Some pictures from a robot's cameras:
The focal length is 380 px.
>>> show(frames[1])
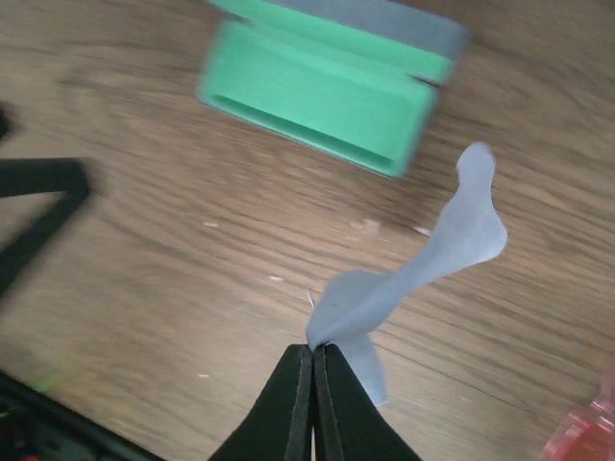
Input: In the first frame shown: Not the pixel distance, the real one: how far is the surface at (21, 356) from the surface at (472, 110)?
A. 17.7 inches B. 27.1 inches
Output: A
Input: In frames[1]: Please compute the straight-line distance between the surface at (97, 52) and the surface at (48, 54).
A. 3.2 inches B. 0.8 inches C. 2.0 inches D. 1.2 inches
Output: C
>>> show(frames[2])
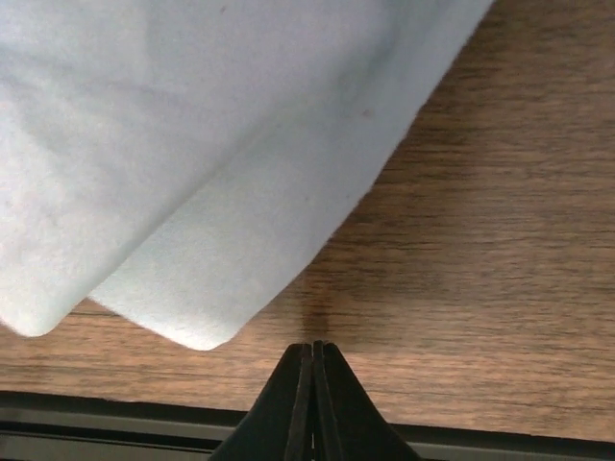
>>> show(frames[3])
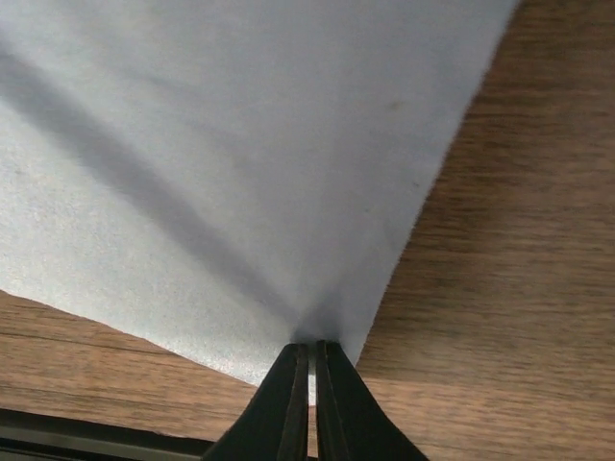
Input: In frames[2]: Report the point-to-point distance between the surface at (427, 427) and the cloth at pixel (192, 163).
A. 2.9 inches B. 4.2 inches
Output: B
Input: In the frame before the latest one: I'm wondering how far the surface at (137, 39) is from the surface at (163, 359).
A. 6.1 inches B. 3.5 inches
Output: B
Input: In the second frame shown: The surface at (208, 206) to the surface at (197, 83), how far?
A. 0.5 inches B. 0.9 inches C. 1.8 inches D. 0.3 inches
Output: B
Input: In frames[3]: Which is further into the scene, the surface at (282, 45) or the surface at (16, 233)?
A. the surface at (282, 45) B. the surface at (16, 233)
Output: B
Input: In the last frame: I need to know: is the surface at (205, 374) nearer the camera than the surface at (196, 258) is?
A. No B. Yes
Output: A
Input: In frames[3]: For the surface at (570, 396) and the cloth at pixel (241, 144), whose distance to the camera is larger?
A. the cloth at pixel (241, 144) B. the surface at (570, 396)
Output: B
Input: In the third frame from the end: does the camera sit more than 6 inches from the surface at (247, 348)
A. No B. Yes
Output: B
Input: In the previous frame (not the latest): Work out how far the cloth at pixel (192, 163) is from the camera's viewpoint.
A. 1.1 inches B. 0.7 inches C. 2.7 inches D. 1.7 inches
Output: C
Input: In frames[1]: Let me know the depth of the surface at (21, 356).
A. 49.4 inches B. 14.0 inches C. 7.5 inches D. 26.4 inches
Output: B
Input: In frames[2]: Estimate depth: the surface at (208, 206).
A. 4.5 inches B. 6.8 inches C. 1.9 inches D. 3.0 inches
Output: D
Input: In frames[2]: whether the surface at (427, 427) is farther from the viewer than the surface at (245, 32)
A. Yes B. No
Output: A
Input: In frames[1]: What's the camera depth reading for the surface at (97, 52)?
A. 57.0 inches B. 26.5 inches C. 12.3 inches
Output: C
